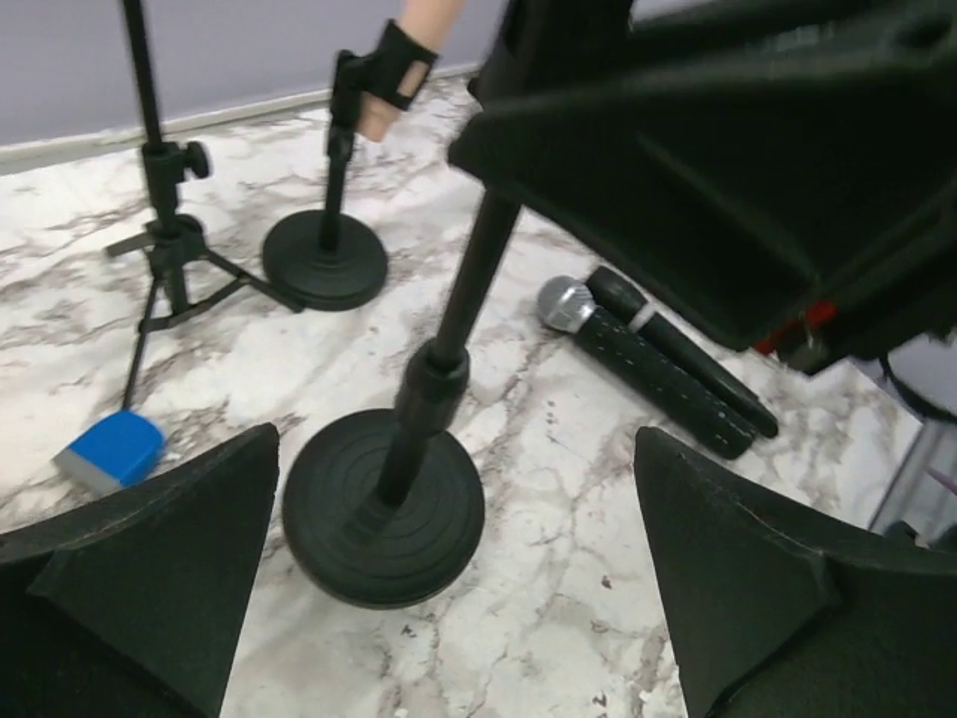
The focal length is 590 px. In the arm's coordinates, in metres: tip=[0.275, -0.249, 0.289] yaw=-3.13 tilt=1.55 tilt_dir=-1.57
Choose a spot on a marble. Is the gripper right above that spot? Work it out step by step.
Marble: pixel (549, 628)
Spot straight below the gripper: (343, 669)
Gap right in the image ~ 0.136 m
Gap up in the image ~ 0.032 m
Image right, in the arm's axes = (cos(yaw), sin(yaw)) = (cos(-3.13), sin(-3.13)) = (-1.000, -0.012)
Image up, in the arm's axes = (-sin(yaw), cos(yaw)) = (0.012, -1.000)
Move = gap right * image right + gap up * image up = 0.136 * (-1.000, -0.012) + 0.032 * (0.012, -1.000) = (-0.136, -0.034) m
New position = tip + move = (0.275, -0.249) + (-0.136, -0.034) = (0.139, -0.283) m
Length of the move = sqrt((-0.136)**2 + (-0.034)**2) = 0.140 m
Lined up (within 0.02 m)? 0.140 >= 0.02, so no
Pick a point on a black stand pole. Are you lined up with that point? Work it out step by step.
Black stand pole: pixel (174, 238)
Spot straight below the gripper: (343, 669)
Gap right in the image ~ -0.153 m
Gap up in the image ~ 0.226 m
Image right, in the arm's axes = (cos(yaw), sin(yaw)) = (cos(-3.13), sin(-3.13)) = (-1.000, -0.012)
Image up, in the arm's axes = (-sin(yaw), cos(yaw)) = (0.012, -1.000)
Move = gap right * image right + gap up * image up = -0.153 * (-1.000, -0.012) + 0.226 * (0.012, -1.000) = (0.156, -0.224) m
New position = tip + move = (0.275, -0.249) + (0.156, -0.224) = (0.431, -0.473) m
Length of the move = sqrt(0.156**2 + (-0.224)**2) = 0.273 m
Lined up (within 0.02 m)? 0.273 >= 0.02, so no
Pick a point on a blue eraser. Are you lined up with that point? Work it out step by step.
Blue eraser: pixel (114, 455)
Spot straight below the gripper: (343, 669)
Gap right in the image ~ -0.160 m
Gap up in the image ~ 0.106 m
Image right, in the arm's axes = (cos(yaw), sin(yaw)) = (cos(-3.13), sin(-3.13)) = (-1.000, -0.012)
Image up, in the arm's axes = (-sin(yaw), cos(yaw)) = (0.012, -1.000)
Move = gap right * image right + gap up * image up = -0.160 * (-1.000, -0.012) + 0.106 * (0.012, -1.000) = (0.161, -0.104) m
New position = tip + move = (0.275, -0.249) + (0.161, -0.104) = (0.436, -0.353) m
Length of the move = sqrt(0.161**2 + (-0.104)**2) = 0.192 m
Lined up (within 0.02 m)? 0.192 >= 0.02, so no
